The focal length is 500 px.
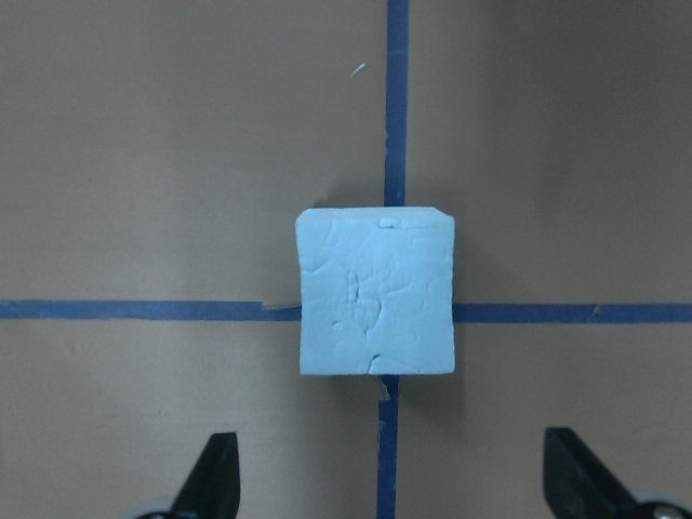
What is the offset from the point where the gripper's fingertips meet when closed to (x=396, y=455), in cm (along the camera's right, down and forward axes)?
(1.2, 4.4, 10.2)

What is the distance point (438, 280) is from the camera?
0.185 m

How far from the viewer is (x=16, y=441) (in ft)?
0.862

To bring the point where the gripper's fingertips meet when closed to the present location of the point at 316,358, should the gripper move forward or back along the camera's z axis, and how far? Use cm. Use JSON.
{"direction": "forward", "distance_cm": 3.0}

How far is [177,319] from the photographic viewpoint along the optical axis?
25.1cm

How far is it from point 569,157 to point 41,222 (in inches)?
10.01

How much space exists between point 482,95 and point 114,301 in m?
0.204

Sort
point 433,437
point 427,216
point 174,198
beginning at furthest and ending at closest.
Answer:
point 433,437
point 174,198
point 427,216

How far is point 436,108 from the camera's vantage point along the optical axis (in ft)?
0.761

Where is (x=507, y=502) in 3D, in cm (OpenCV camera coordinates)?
(8.4, 12.8, 26.7)

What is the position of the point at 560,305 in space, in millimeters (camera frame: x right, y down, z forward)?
(105, 22, 248)

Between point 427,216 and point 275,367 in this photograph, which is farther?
point 275,367

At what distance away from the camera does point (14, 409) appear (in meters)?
0.260

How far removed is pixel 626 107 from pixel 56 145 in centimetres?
26.7

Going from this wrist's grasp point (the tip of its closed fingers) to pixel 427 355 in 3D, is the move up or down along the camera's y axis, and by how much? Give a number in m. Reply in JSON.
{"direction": "up", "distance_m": 0.022}

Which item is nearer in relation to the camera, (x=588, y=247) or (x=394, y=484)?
(x=588, y=247)

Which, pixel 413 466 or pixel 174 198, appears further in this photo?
pixel 413 466

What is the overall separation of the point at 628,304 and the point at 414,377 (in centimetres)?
11.2

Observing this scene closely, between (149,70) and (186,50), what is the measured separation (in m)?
0.020

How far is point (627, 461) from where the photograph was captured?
10.31 inches

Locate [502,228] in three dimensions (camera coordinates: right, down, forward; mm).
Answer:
(74, -16, 241)

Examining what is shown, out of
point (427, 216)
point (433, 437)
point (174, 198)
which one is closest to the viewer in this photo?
point (427, 216)

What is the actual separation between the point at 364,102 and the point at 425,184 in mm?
47

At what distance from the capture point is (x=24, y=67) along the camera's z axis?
23.0 centimetres

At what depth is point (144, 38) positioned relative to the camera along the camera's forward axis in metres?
0.228

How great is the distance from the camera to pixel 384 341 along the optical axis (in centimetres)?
18.9

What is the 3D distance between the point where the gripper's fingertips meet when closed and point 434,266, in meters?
0.063
